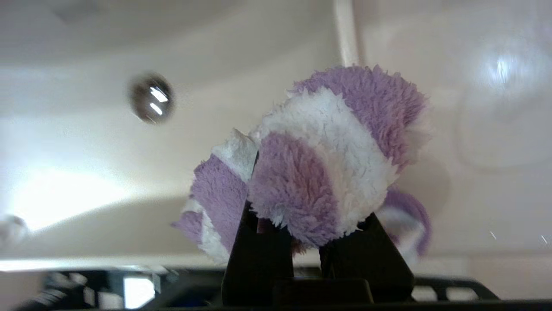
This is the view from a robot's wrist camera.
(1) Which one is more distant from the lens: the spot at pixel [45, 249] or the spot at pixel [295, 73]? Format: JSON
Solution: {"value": "spot at pixel [45, 249]"}
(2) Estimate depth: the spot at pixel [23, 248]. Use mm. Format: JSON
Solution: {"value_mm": 444}
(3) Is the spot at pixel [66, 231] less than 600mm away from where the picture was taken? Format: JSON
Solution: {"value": true}
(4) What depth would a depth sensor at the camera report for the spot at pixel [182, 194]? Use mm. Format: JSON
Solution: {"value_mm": 450}
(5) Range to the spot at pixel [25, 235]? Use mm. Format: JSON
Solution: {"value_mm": 461}
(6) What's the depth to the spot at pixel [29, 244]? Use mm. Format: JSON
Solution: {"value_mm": 450}
